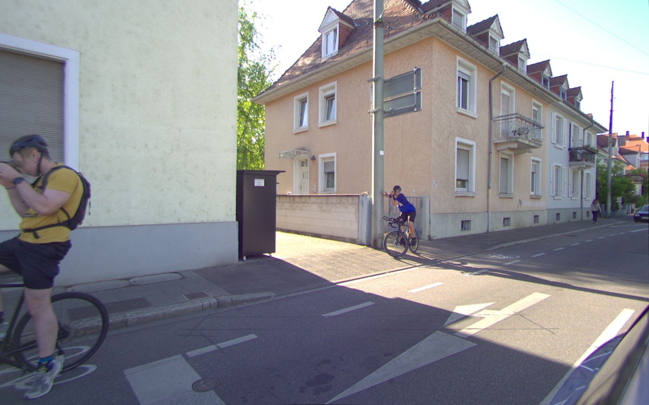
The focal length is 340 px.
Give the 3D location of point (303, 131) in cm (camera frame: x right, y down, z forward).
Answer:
(-89, -346, 1796)

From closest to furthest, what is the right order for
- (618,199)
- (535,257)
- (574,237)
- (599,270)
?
(599,270) → (535,257) → (574,237) → (618,199)

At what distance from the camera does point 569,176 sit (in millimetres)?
22819

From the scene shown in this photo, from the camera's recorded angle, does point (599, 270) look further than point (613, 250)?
No

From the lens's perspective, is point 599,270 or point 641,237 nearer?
point 599,270

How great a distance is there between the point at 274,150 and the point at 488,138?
11.5 meters

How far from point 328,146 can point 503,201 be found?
347 inches

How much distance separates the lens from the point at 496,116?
50.4ft

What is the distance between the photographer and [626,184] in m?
30.0

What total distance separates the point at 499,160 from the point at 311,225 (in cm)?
992

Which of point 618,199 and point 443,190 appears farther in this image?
point 618,199

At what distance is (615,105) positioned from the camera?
30724 mm

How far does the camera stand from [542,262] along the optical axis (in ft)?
27.4

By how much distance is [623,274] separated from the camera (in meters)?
7.01

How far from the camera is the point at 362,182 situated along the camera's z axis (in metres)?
14.7

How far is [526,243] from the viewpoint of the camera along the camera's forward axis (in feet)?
38.8

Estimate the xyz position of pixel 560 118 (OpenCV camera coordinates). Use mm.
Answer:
(15949, -5123, 22250)

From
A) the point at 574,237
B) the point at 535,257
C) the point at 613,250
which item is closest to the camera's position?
the point at 535,257

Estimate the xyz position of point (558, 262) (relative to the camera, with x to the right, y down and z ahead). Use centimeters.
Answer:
(591, 153, 830)

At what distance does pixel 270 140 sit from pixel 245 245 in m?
13.9

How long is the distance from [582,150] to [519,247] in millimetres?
19957

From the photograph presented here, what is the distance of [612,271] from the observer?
23.6ft

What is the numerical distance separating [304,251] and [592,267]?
6661 mm
